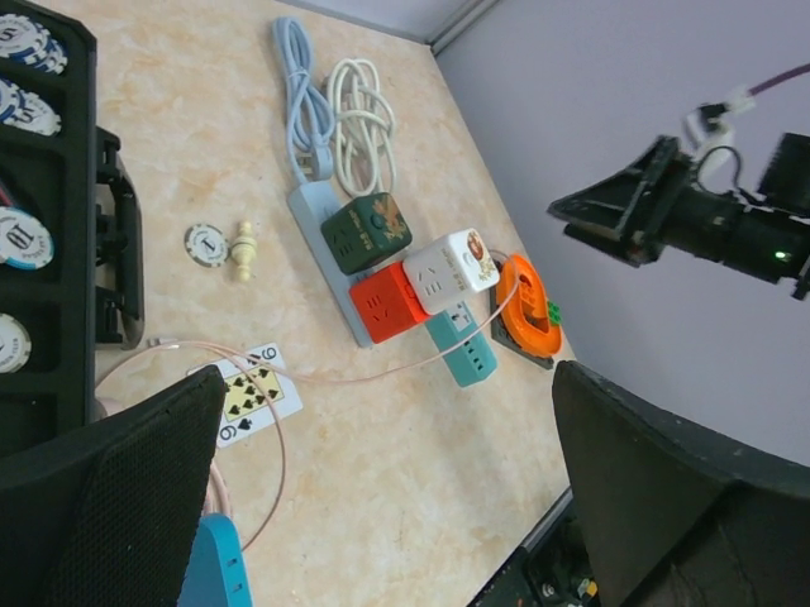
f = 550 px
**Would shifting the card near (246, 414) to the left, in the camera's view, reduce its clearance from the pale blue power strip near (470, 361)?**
no

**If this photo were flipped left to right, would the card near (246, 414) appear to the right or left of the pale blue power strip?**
right

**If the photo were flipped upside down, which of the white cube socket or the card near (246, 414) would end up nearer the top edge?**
the card

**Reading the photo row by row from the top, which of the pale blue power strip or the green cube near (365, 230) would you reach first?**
the green cube

